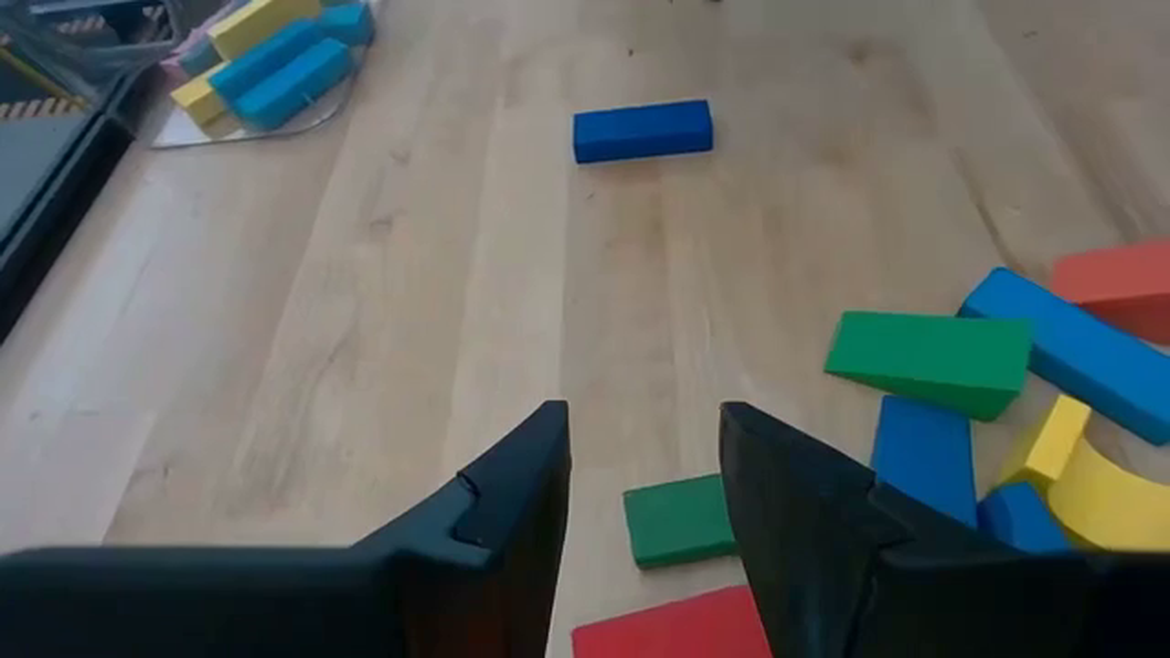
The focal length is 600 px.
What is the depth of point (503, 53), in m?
0.381
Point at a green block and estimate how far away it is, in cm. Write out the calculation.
Pixel: (680, 518)
Endpoints: (671, 483), (686, 562)
Size in the image = √((686 − 671)² + (562 − 483)²) = 80 px
Physical size ≈ 2.6 cm
Depth = focal length × physical size / size in the image = 600 × 2.6 / 80 = 19.5 cm
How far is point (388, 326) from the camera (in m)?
0.274
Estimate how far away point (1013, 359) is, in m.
0.196
